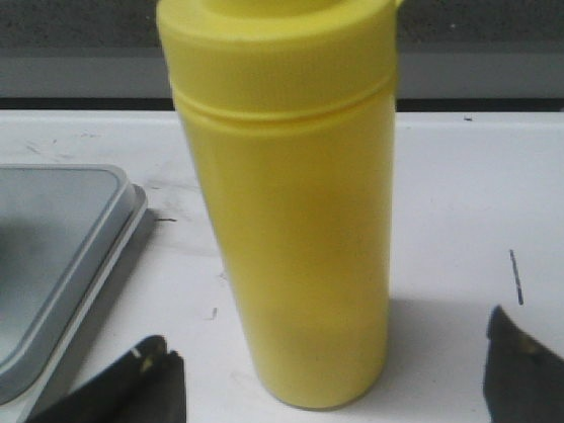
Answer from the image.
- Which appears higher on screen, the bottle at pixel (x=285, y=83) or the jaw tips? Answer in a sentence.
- The bottle at pixel (x=285, y=83) is higher in the camera image.
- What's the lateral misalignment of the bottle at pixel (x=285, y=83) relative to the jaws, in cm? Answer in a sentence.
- Seen from the wrist camera, the bottle at pixel (x=285, y=83) is offset from the fingertips by 1.1 centimeters to the left.
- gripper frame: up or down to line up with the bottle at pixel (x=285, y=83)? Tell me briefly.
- The gripper should go up.
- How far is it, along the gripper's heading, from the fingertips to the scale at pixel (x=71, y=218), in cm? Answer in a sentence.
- For the fingertips to be even with the scale at pixel (x=71, y=218), the arm must advance 15.0 centimeters.
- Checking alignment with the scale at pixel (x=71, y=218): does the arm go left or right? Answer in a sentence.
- To grasp the scale at pixel (x=71, y=218), the jaws have to slide left.
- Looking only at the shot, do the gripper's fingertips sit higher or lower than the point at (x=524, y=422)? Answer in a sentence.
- The gripper's fingertips are higher in the shot.
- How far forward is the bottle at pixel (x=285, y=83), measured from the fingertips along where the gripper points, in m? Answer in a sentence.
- The remaining forward travel before the fingers are even with the bottle at pixel (x=285, y=83) is 0.018 meters.
